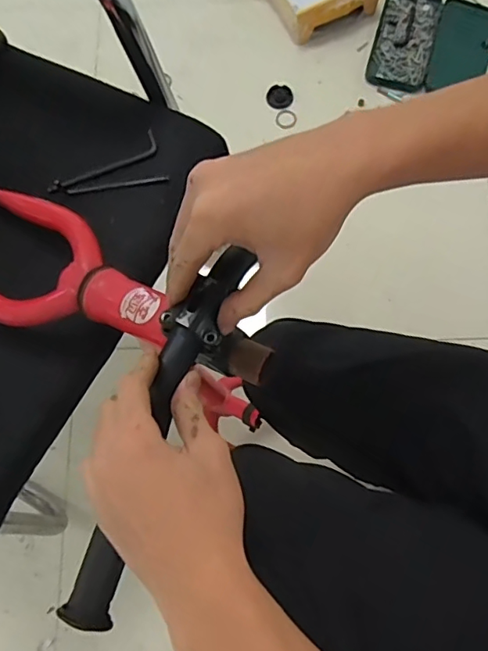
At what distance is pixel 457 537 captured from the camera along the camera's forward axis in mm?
410

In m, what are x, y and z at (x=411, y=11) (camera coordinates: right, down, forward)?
(0.359, -0.671, 1.158)

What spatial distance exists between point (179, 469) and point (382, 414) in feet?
0.80

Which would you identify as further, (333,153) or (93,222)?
(93,222)

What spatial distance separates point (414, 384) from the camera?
47.1cm

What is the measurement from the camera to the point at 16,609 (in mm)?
861

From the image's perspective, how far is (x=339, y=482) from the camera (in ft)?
1.42

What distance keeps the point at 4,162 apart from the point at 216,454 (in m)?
0.43

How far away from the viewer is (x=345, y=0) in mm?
1101

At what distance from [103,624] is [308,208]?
279 millimetres

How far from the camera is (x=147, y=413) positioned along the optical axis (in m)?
0.30

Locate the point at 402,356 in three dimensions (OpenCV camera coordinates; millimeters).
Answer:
(145, 29, 485)

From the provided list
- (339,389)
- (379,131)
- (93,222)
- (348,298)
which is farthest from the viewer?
(348,298)

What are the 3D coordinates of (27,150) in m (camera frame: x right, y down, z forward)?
(-0.226, -0.183, 0.570)

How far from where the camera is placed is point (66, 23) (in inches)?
43.31

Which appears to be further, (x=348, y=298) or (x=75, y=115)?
(x=348, y=298)

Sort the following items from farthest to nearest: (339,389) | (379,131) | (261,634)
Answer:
1. (339,389)
2. (379,131)
3. (261,634)

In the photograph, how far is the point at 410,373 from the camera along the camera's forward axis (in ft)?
1.56

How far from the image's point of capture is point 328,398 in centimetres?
48.7

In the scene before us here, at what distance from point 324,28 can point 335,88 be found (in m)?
0.13

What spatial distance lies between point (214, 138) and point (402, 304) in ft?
1.72

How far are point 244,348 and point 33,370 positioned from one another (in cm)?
23.6

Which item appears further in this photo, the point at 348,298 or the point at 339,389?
the point at 348,298
